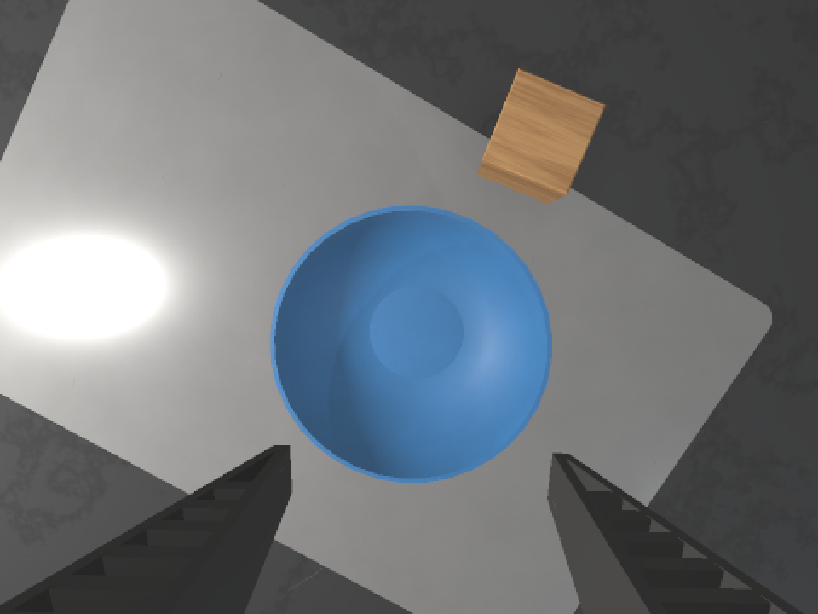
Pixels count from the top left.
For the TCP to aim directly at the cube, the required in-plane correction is 7 cm to the right and 10 cm up.
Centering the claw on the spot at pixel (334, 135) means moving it 7 cm to the left and 10 cm up.
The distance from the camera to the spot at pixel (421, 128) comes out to 31 cm.
